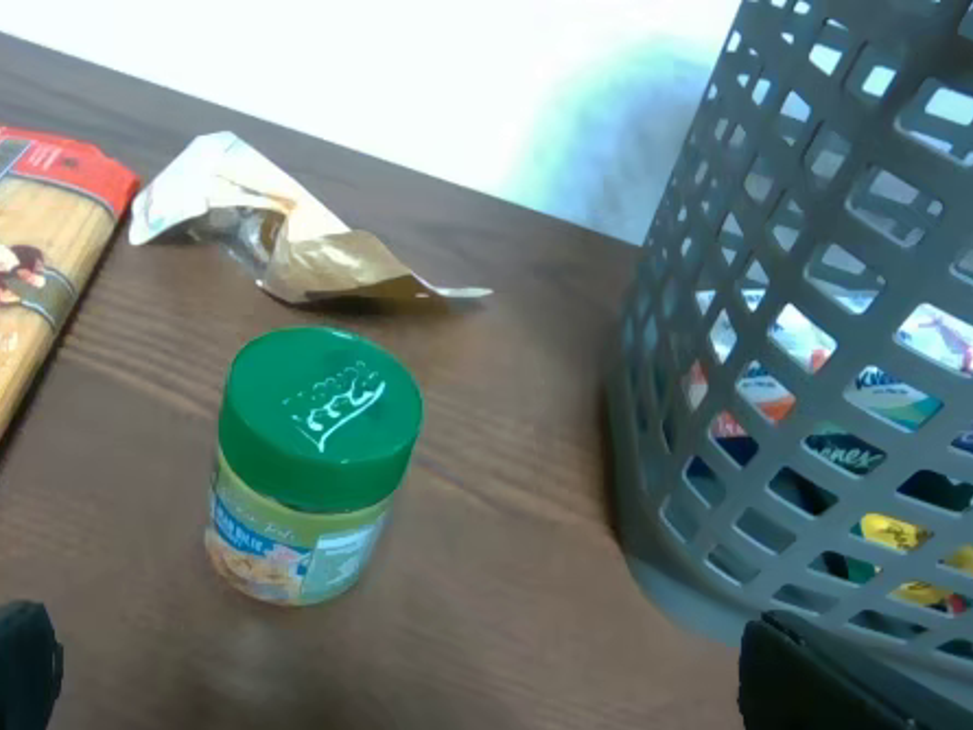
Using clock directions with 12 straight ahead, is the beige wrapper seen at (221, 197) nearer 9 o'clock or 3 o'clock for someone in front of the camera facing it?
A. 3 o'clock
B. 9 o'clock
A.
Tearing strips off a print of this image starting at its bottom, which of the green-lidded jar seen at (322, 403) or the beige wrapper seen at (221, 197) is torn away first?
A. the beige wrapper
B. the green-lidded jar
B.
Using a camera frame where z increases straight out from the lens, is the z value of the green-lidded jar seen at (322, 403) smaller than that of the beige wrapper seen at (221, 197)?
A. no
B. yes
B.
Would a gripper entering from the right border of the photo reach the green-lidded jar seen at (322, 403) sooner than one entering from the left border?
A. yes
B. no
B.
